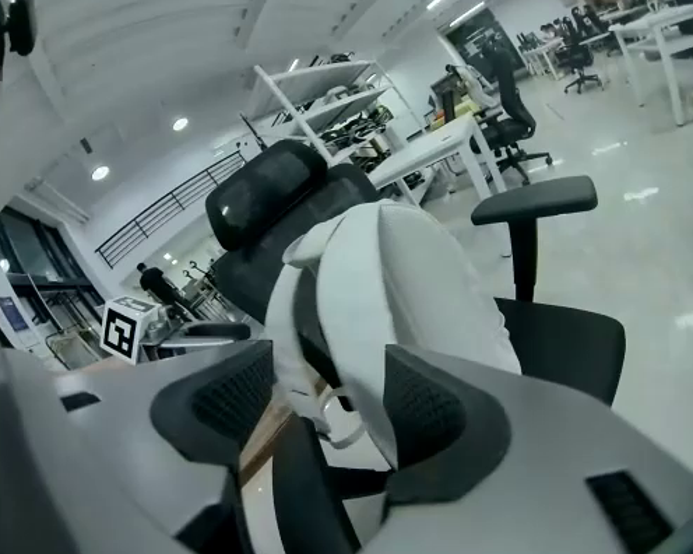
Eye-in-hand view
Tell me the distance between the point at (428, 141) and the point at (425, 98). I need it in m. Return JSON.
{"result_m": 5.368}
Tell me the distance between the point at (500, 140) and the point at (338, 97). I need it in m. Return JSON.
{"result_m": 1.665}
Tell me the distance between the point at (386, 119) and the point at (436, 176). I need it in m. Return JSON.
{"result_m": 1.170}
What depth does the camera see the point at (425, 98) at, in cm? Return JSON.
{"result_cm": 434.3}
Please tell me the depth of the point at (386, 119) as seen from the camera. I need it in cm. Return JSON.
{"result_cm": 219.7}
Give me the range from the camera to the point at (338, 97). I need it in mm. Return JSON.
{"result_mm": 1768}
